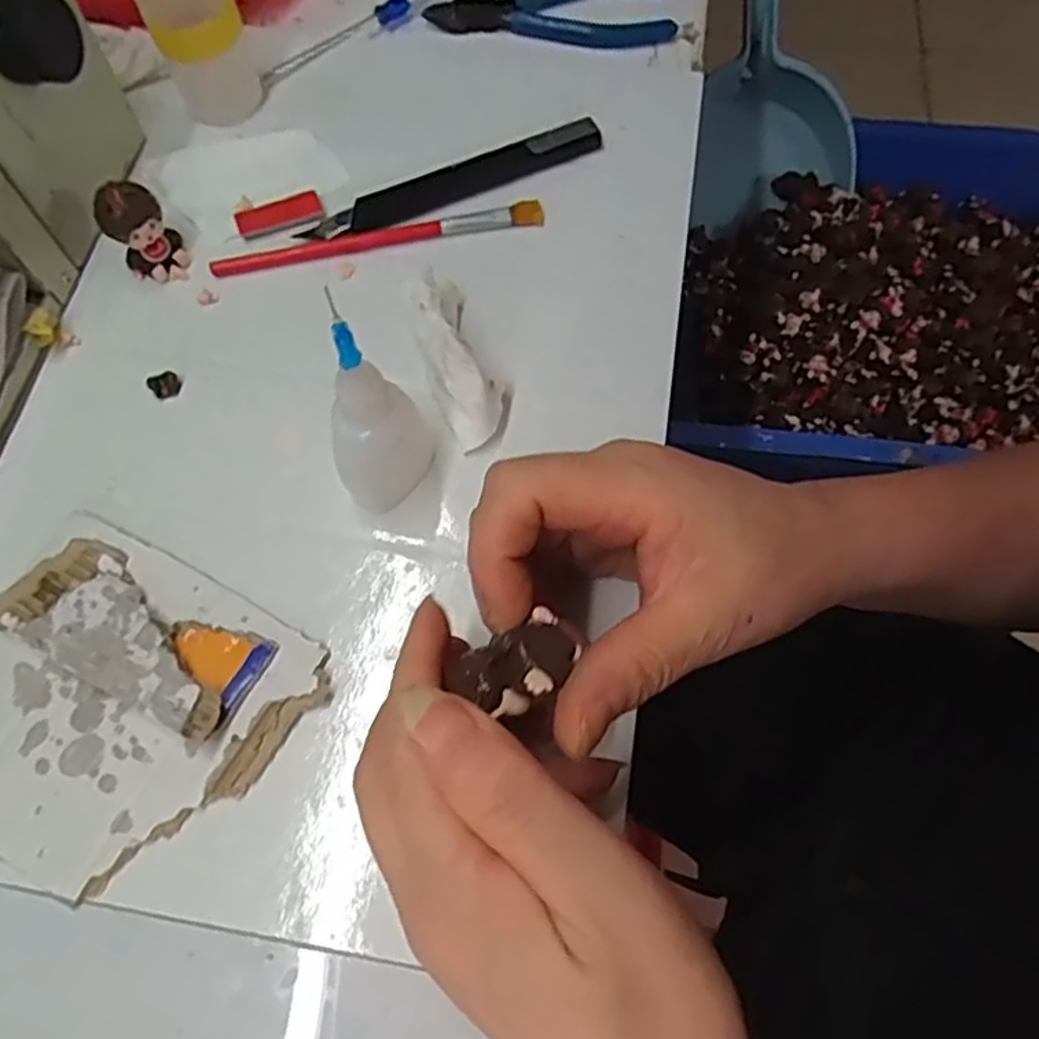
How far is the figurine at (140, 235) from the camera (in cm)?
31.6
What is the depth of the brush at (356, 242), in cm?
33.5
